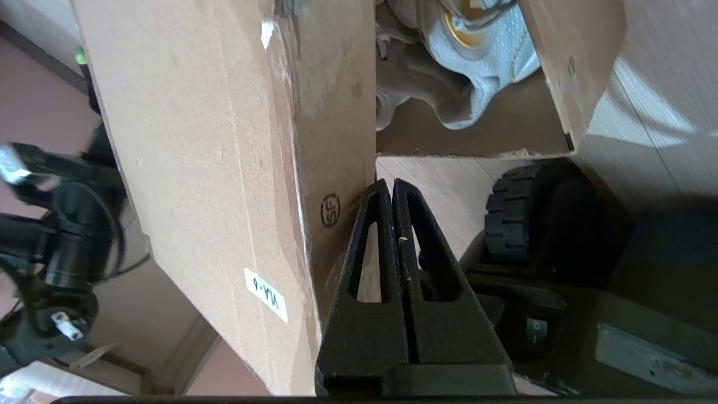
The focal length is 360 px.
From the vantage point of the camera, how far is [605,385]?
237mm

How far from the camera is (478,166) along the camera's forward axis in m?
0.50
